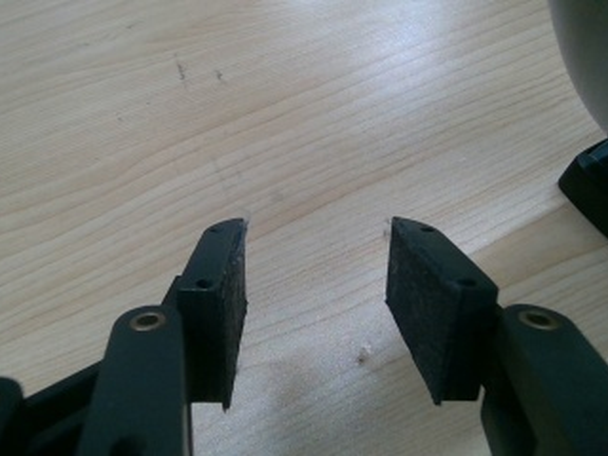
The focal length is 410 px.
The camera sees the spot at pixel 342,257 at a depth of 17.0 cm.
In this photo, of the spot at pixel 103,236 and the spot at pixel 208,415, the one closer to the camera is the spot at pixel 208,415.
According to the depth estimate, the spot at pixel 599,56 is 9.8 cm from the camera.
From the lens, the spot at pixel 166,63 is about 25.7 cm away.
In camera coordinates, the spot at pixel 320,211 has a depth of 18.4 cm.
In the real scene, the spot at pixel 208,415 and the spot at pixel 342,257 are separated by 7.8 cm, point to point.
